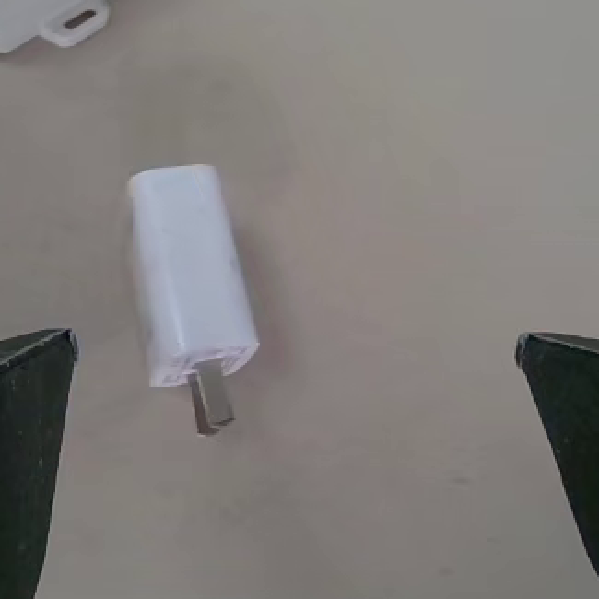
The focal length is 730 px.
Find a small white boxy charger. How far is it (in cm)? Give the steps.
Position in the image: (196, 310)
Endpoints: (177, 168), (214, 432)
Span in the image = √((214 - 177)² + (432 - 168)²) = 267 px
True span ≈ 6.4 cm
Depth = focal length · true span / span in the image = 730 · 6.4 / 267 = 17.5 cm
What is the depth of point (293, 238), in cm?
20.0
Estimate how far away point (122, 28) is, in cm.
21.5
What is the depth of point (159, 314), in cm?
16.5
